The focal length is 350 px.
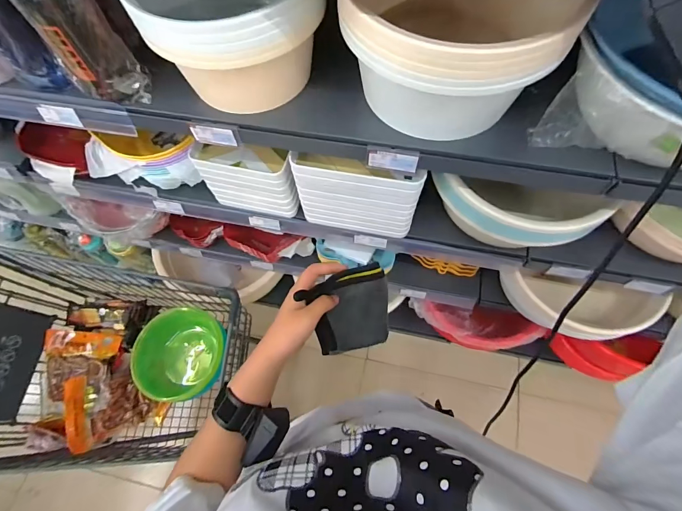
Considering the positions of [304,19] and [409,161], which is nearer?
[304,19]

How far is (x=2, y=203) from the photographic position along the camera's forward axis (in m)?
1.164

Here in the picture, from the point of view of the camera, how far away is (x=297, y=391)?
148.6 cm

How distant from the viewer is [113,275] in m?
0.873

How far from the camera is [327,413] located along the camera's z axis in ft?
1.695

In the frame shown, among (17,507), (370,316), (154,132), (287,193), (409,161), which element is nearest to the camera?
(370,316)

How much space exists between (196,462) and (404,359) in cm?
114.2

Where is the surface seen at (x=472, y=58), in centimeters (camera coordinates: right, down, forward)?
(14.3, -21.5, 38.3)

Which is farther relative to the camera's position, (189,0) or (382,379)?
(382,379)

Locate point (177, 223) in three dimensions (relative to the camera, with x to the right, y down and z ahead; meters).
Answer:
(-0.495, -0.098, 1.065)

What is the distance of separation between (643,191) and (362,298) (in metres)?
0.556

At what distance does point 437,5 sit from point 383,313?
0.476 meters

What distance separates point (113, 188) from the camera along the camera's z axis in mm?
974

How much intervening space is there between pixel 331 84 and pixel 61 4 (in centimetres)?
37.1

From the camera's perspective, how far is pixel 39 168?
816mm

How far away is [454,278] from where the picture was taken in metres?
1.051

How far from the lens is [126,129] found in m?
0.595

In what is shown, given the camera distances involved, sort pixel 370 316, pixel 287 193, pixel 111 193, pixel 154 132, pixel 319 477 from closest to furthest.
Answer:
pixel 319 477 < pixel 370 316 < pixel 287 193 < pixel 154 132 < pixel 111 193

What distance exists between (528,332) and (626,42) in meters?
0.889

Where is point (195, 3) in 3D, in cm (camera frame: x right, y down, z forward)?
(-24.0, -41.8, 58.1)

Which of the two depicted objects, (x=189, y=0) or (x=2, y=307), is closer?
(x=189, y=0)

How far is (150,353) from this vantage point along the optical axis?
0.941m

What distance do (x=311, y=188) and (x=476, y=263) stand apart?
51.9 centimetres
